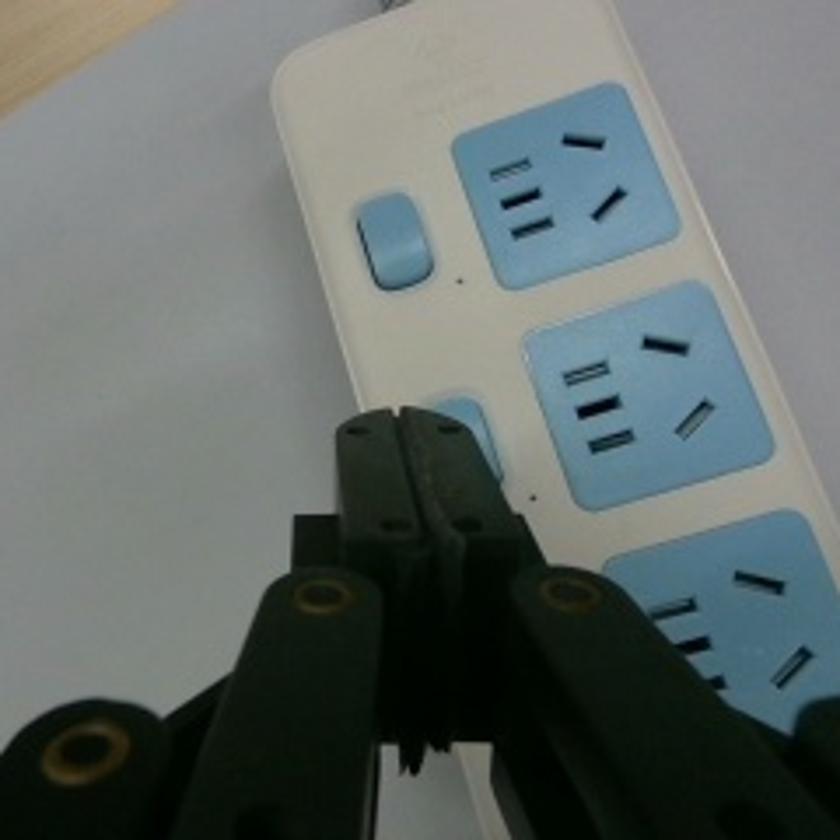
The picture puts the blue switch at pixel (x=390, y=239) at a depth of 14.5 centimeters.
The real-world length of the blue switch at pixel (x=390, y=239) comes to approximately 1.9 centimeters.
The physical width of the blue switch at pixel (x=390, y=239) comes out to 1.2 centimeters.
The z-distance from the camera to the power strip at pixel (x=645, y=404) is 13.1 centimeters.
